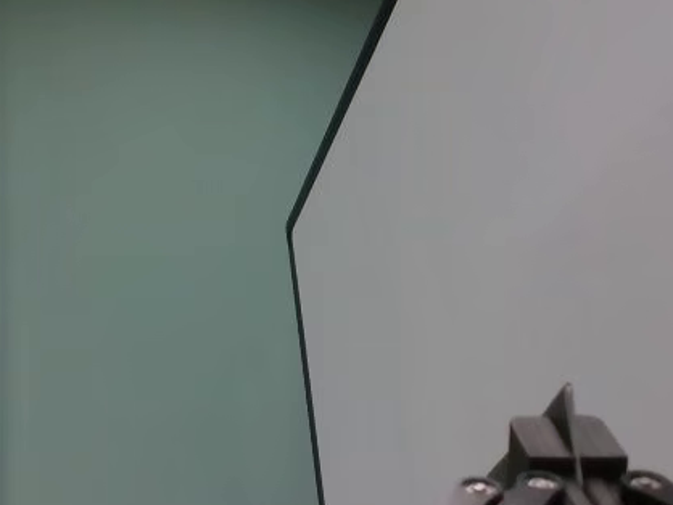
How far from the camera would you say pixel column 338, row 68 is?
About 6.4ft
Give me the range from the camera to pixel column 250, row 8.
About 6.3ft
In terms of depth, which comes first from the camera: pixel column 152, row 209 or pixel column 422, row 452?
Pixel column 422, row 452
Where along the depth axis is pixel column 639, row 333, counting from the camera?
About 1.2ft
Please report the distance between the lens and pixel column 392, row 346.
About 2.1ft
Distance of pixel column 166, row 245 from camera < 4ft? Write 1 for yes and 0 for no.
0
